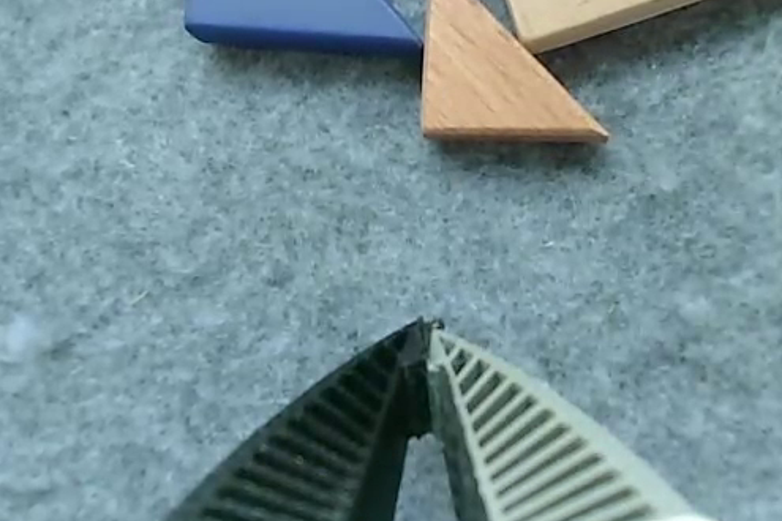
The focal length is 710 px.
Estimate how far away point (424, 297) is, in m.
0.137
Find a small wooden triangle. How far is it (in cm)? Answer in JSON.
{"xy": [487, 92], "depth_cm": 13.0}
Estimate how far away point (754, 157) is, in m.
0.131
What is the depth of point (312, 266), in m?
0.141
